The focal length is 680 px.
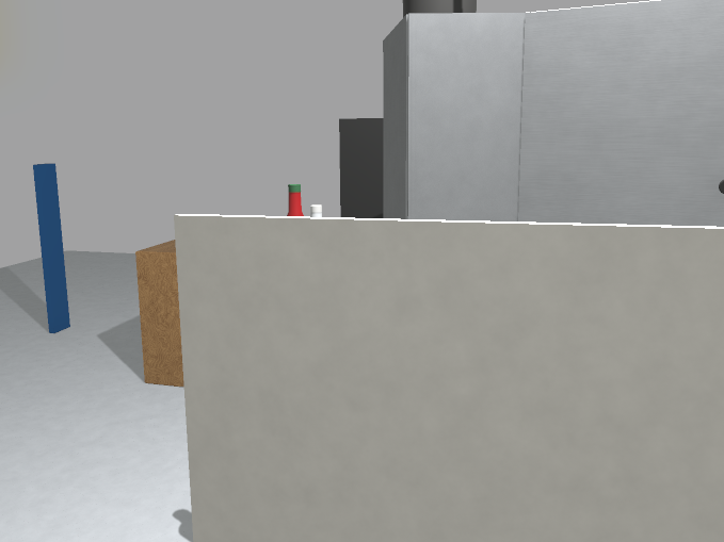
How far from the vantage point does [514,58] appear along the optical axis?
132.3cm

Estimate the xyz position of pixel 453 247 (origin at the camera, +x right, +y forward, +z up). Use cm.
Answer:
(14.5, 108.0, 3.7)

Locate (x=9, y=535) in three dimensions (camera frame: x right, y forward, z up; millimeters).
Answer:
(-1122, 2146, -840)

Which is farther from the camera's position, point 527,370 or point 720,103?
point 720,103

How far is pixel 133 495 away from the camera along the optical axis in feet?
7.804

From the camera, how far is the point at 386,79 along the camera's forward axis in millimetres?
1631

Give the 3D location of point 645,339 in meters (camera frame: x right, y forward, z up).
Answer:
(0.424, 1.036, -0.102)

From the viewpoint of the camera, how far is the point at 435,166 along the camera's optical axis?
135.4 cm

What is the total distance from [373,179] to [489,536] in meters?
1.247

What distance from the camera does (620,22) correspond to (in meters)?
1.234

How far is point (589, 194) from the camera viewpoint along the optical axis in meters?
1.314

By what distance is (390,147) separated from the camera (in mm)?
1586

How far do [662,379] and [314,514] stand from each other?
641 mm

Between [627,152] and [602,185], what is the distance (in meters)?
0.073

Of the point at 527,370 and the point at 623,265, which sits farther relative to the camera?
the point at 527,370

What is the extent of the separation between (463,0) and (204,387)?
0.988 m

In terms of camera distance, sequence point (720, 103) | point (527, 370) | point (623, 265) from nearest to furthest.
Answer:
point (623, 265) < point (527, 370) < point (720, 103)

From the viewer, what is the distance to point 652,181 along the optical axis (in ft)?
4.136

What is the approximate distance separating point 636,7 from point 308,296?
77.5 cm

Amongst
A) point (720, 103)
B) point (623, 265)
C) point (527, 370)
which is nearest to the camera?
point (623, 265)

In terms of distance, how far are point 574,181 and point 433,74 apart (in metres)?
0.342

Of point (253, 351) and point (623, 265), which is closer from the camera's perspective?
point (623, 265)

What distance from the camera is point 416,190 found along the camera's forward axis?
1360 millimetres
